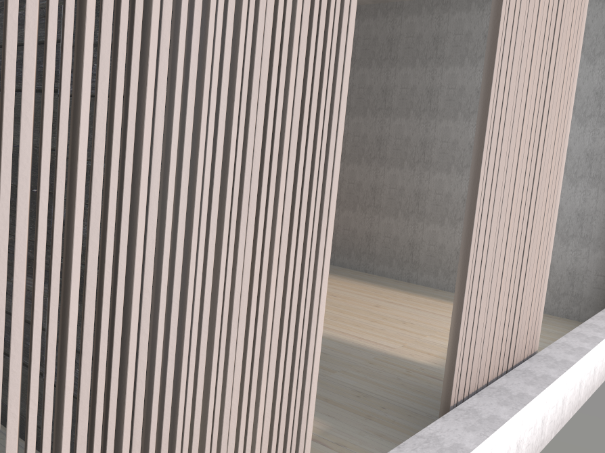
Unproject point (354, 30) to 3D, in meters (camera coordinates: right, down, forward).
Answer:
(0.55, -2.06, 6.29)

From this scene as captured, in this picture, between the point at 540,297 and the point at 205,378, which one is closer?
the point at 205,378

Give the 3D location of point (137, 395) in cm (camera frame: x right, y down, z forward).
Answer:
(-30, 31, 108)

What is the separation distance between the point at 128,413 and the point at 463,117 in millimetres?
5070

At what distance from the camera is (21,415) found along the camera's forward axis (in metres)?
2.23

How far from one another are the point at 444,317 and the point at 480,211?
8.67 ft

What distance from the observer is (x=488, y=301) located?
2472 mm

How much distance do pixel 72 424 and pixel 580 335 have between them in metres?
2.85

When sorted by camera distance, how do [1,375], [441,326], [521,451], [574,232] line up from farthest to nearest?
[574,232]
[441,326]
[521,451]
[1,375]

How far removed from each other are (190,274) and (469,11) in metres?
5.17

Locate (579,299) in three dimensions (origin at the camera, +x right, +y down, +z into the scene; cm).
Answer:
(231, 61, 505)

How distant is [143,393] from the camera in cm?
109

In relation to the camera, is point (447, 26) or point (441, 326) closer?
point (441, 326)

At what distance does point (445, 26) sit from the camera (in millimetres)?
5681

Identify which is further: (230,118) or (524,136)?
(524,136)

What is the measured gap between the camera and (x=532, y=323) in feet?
10.0

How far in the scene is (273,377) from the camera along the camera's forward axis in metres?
1.39

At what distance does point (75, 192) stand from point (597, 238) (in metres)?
4.89

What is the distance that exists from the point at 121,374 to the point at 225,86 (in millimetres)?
565

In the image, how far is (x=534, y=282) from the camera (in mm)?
2973

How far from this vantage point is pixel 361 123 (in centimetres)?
628

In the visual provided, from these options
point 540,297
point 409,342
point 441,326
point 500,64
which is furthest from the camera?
point 441,326

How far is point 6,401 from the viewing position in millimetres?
2302
